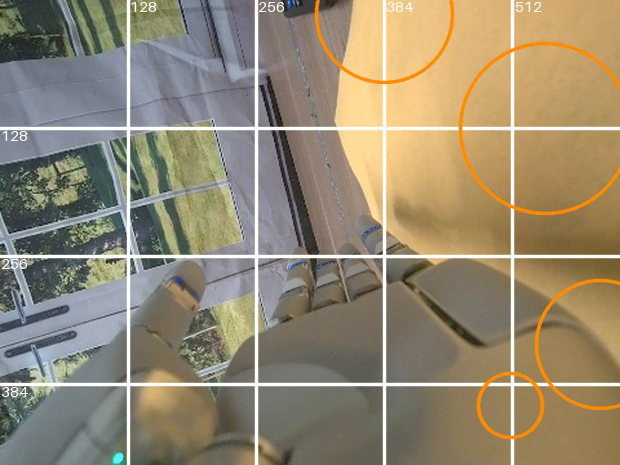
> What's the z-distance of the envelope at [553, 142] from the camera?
9.3 cm
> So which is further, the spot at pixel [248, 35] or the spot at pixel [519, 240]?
the spot at pixel [248, 35]
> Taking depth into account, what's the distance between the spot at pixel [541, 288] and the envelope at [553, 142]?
5.2 cm
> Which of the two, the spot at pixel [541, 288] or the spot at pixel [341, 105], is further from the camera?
the spot at pixel [341, 105]
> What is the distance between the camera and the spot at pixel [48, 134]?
51.7 cm
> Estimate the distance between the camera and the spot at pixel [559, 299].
10.5 cm
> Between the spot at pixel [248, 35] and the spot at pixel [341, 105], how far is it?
45.0 cm
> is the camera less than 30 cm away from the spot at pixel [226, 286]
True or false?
false
